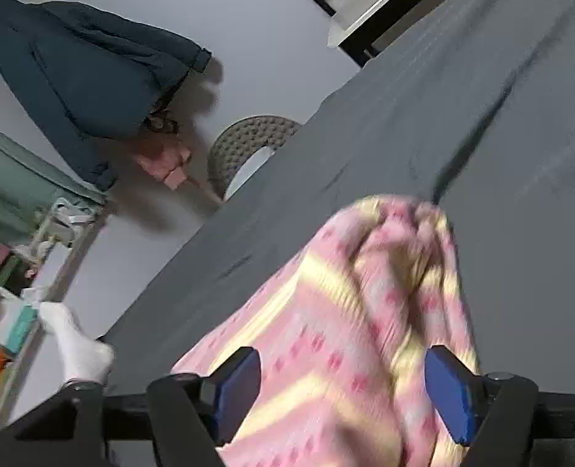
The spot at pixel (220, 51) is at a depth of 62.1 inches.
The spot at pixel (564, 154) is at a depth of 7.8 inches.
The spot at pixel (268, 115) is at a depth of 68.0 inches.
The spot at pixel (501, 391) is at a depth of 3.2 inches.
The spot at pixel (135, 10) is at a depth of 58.6 inches.
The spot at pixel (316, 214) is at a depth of 15.6 inches.
